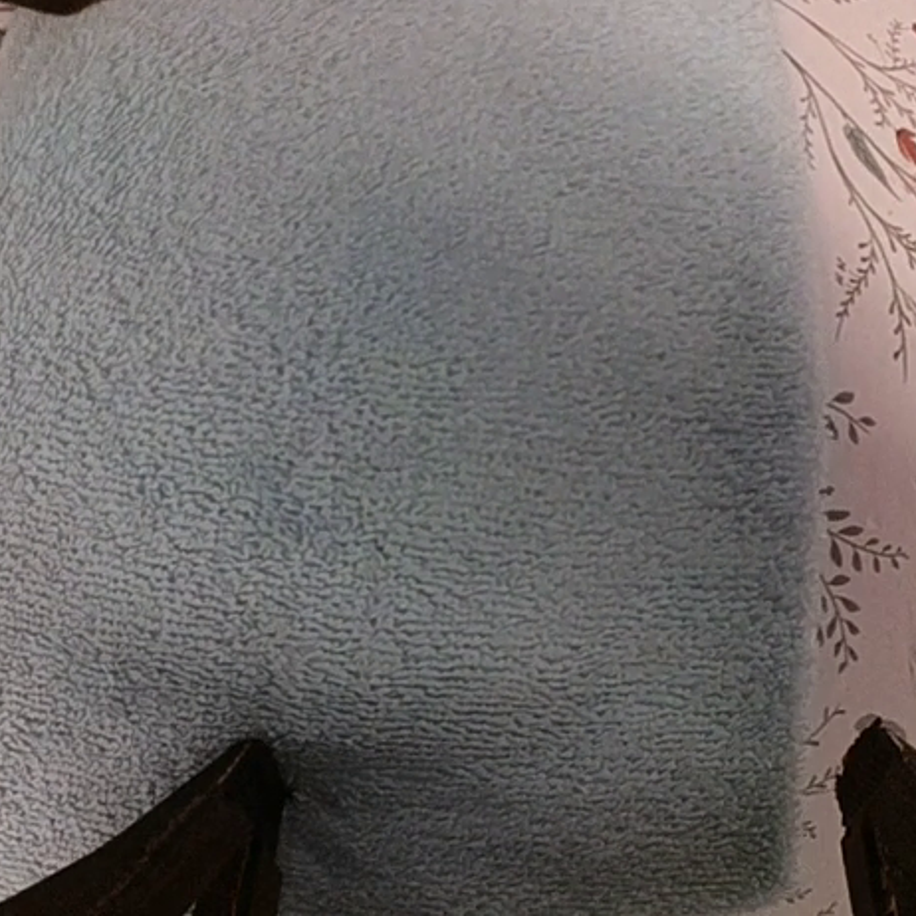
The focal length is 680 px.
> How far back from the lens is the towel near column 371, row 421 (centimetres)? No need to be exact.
10 cm.
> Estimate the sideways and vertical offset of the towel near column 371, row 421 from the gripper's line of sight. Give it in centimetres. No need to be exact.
3 cm left, then 4 cm up.
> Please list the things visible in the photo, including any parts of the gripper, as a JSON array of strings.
["blue-grey towel", "pale pinkish surface with a botanical print", "dark gripper fingers", "dark object partly visible at the top left edge"]
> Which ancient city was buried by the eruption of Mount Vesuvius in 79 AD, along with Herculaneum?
Pompeii
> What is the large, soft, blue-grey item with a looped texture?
A towel or similar cloth
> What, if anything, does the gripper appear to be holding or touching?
The left finger appears to be touching the blue-grey towel, but nothing is clearly gripped between the fingers.
